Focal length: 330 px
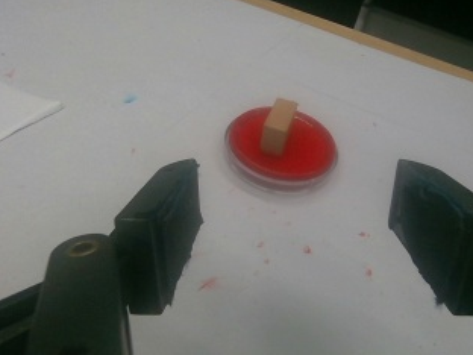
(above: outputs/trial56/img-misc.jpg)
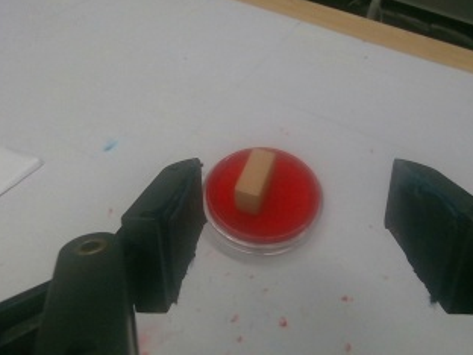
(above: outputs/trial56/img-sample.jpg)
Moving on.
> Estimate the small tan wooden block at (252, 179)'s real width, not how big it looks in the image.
17 millimetres
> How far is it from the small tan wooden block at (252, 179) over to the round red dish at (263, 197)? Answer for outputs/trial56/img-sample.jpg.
13 millimetres
